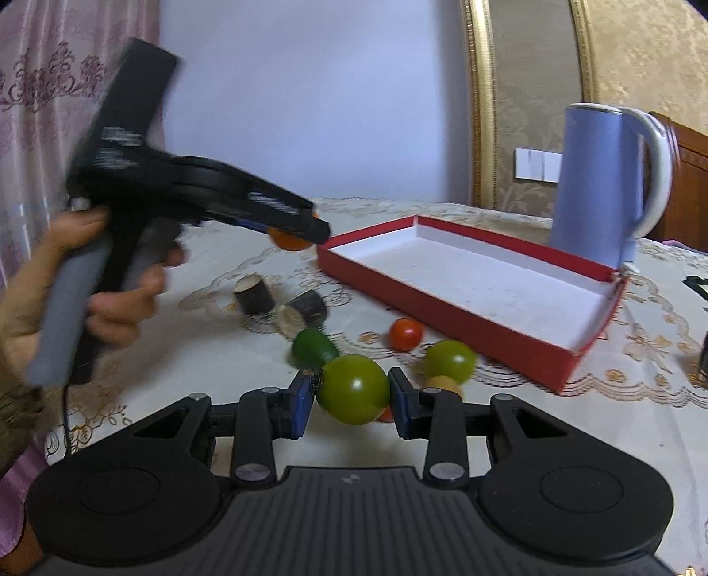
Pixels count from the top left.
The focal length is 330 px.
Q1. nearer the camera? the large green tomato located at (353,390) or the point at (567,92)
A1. large green tomato located at (353,390)

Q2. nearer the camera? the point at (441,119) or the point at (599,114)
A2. point at (599,114)

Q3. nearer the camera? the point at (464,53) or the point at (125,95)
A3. point at (125,95)

